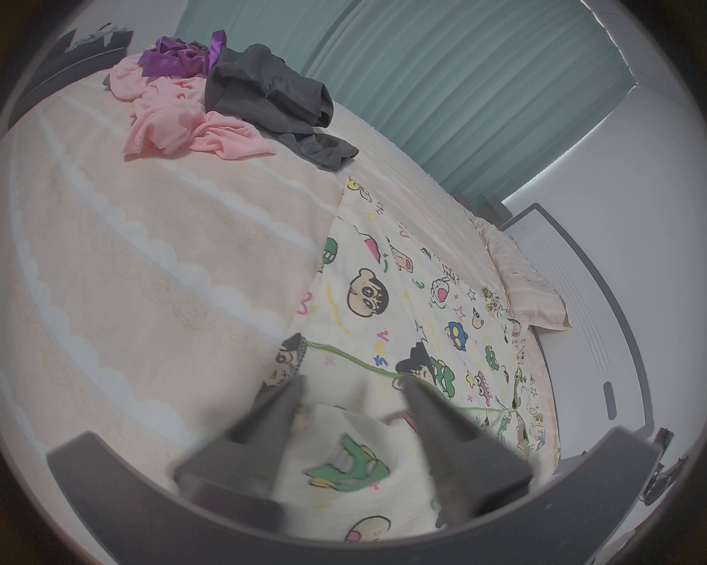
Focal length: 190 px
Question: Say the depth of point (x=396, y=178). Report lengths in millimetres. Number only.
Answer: 460

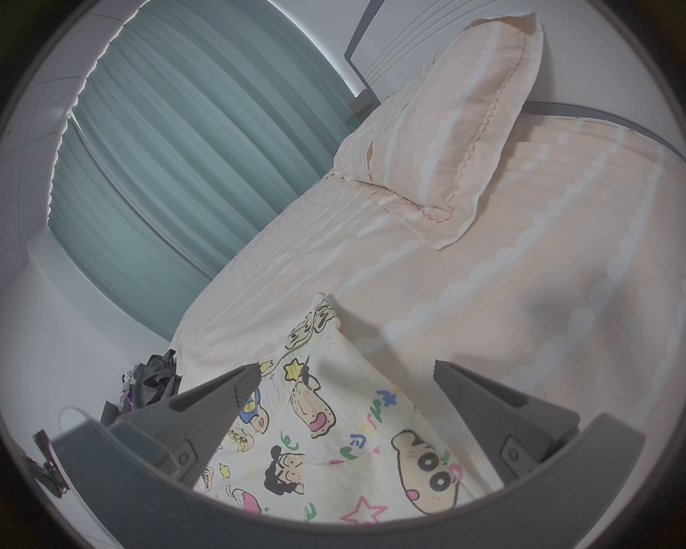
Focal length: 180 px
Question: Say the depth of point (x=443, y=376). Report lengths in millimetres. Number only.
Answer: 79

